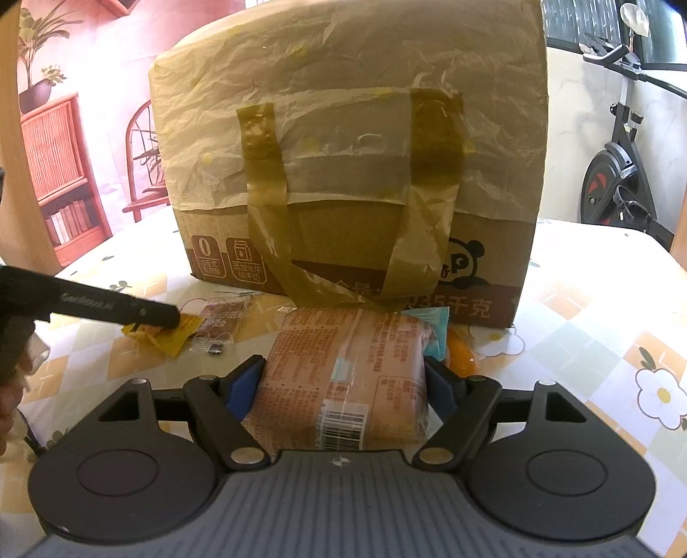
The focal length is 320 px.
Can you tell how far the point at (324, 50) is from the camera?
A. 79 millimeters B. 143 millimeters
Answer: B. 143 millimeters
Farther one, the big brown cardboard box at (344, 172) or the big orange plastic-wrapped bread pack at (344, 378)?
A. the big brown cardboard box B. the big orange plastic-wrapped bread pack
Answer: A. the big brown cardboard box
Which is further into the scene, the point at (295, 123) or the point at (343, 316)?
A. the point at (295, 123) B. the point at (343, 316)
Answer: A. the point at (295, 123)
How far away from the viewer does the point at (150, 308) sit?
A. 90 millimeters B. 181 millimeters
Answer: B. 181 millimeters
What's the depth of the point at (293, 273) in this frame?
A. 298 millimeters B. 208 millimeters C. 145 millimeters
Answer: B. 208 millimeters
What distance is the point at (611, 268) from the camera at?
A. 116 millimeters B. 54 millimeters C. 25 millimeters D. 249 millimeters
Answer: D. 249 millimeters
Guess how far the point at (575, 338) is from the lens.
A. 184 millimeters B. 86 millimeters C. 126 millimeters
Answer: A. 184 millimeters
